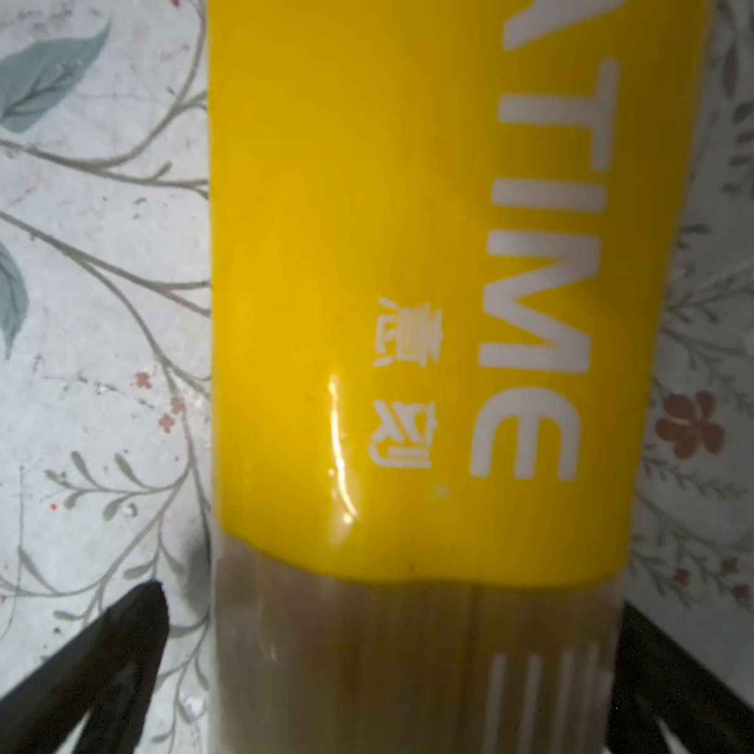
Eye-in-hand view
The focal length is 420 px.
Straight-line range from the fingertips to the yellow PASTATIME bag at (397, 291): 7 centimetres.
